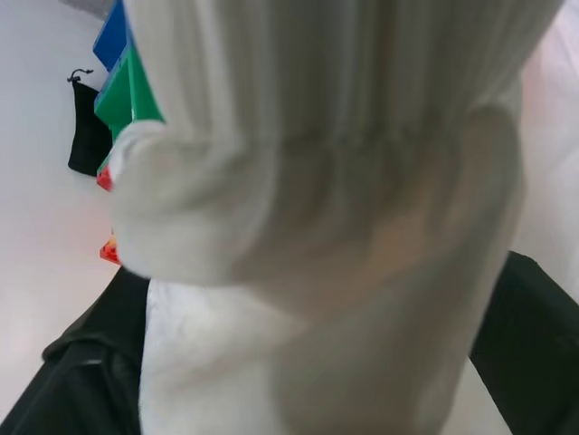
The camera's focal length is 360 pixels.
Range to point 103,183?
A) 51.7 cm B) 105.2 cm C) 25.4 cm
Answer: A
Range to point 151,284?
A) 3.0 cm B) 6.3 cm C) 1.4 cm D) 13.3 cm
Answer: B
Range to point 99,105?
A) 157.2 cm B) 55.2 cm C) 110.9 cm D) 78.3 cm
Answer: B
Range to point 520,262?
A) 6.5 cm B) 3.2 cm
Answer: A
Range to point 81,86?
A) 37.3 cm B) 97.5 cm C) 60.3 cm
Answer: C
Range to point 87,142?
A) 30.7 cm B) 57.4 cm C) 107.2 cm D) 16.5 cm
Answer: B
